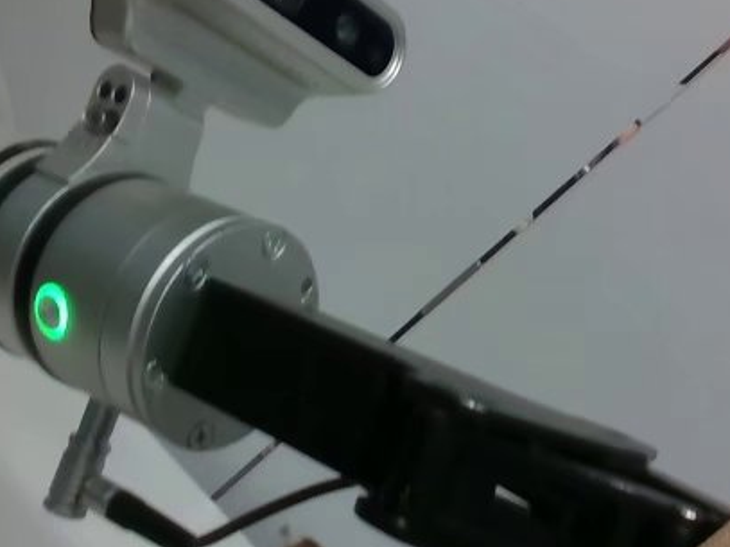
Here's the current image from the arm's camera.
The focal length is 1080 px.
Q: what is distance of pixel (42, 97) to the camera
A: about 67.9cm
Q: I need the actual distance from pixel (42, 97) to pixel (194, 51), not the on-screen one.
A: about 35.4cm
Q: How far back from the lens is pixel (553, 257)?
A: about 64.1cm
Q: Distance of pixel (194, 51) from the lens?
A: about 35.7cm
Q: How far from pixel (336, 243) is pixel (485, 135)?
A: about 11.1cm
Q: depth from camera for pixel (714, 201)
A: about 61.9cm
